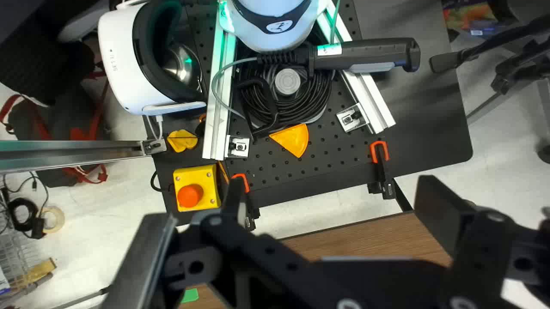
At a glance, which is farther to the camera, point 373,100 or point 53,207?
point 53,207

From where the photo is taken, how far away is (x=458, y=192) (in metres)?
1.22

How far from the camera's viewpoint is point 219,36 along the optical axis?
1.830 ft

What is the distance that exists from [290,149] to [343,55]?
0.19 metres

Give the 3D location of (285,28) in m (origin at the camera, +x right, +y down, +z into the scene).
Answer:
(0.012, -0.173, 0.430)

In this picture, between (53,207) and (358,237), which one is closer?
(358,237)

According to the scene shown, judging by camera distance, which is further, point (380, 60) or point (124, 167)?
point (124, 167)

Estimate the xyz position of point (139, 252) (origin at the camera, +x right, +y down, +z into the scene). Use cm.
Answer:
(-4.2, 3.0, 9.6)

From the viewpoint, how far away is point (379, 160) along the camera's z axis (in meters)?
0.57

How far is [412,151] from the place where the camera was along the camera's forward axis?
1.936 feet

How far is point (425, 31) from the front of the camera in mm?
577

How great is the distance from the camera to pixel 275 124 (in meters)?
0.56

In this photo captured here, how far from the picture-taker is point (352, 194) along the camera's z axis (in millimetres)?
1238

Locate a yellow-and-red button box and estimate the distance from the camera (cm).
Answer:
(197, 187), 55.4 cm

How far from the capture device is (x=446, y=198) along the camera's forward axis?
0.14 metres

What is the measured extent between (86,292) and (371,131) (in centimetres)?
149.0

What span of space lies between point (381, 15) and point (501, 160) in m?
0.95

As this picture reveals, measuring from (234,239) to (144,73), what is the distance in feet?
1.31
